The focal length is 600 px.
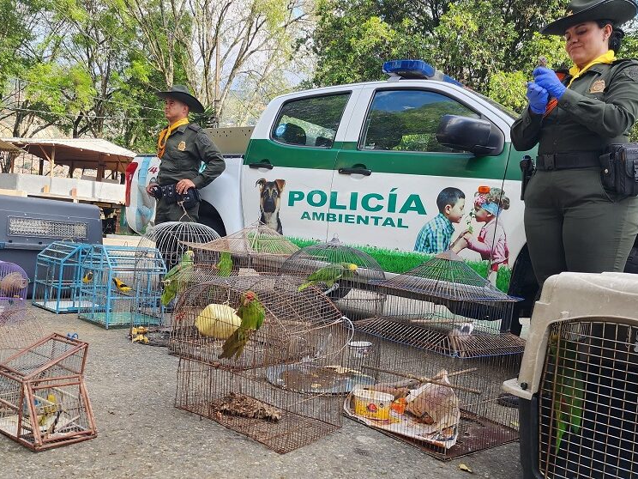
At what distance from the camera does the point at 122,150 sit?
22833 millimetres

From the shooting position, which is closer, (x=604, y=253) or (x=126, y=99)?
(x=604, y=253)

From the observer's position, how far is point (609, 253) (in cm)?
316

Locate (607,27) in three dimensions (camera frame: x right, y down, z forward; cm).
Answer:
(163, -120, 339)

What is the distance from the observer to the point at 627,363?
2.05 meters

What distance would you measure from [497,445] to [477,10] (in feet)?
41.2

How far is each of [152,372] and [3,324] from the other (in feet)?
3.22

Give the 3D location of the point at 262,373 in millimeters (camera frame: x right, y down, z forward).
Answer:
(-298, 713, 3183)

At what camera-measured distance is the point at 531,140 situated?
3.58m

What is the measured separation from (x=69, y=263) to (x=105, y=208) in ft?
55.4

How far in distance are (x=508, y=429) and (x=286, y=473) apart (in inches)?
55.8

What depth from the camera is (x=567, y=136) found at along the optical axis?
335 cm

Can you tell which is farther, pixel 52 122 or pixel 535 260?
pixel 52 122

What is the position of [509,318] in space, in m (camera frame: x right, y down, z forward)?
(1.38, 0.57, 4.33)

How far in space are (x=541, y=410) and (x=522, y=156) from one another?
8.14 feet

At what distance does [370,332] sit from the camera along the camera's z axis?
3.48 metres

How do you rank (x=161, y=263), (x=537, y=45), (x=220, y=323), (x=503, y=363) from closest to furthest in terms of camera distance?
(x=220, y=323)
(x=503, y=363)
(x=161, y=263)
(x=537, y=45)

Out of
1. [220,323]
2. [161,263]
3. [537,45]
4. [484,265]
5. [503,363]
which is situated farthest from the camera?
[537,45]

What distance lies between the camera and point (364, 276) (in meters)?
4.79

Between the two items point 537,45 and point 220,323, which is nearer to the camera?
point 220,323

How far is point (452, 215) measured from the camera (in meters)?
4.60

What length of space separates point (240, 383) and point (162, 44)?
71.4ft

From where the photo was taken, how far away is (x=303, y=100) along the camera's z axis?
605cm
